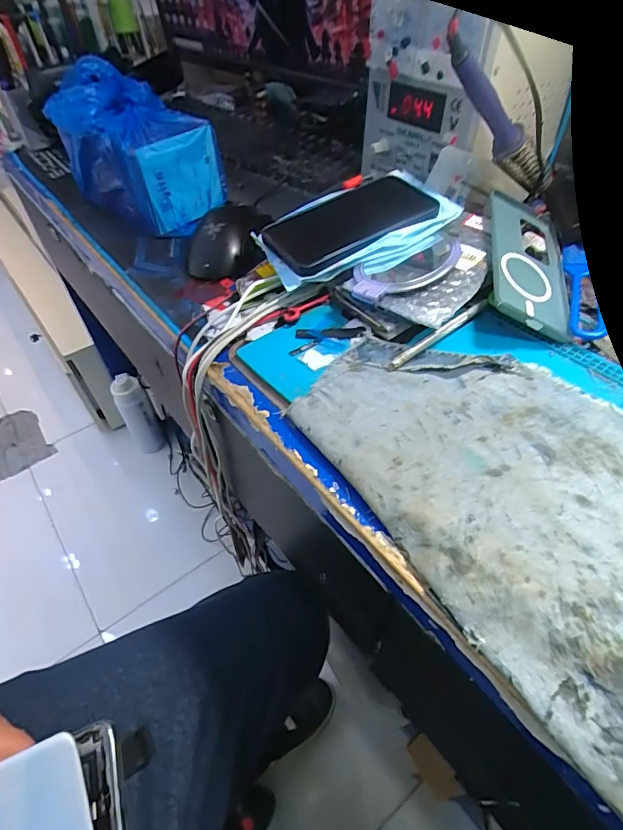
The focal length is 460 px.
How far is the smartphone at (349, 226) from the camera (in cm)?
43.6
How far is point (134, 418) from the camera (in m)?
1.216
